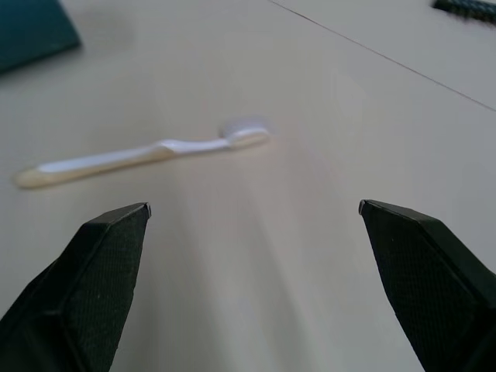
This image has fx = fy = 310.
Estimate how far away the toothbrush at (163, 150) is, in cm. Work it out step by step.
Actual size ≈ 16.2 cm
Opposite edges: (16, 184), (266, 128)
Size in the image = √((266 - 16)² + (184 - 128)²) = 256 px
Depth = focal length × actual size / size in the image = 310 × 16.2 / 256 = 19.6 cm
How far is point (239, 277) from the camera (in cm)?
16.5
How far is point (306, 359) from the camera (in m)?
0.149
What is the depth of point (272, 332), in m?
0.154
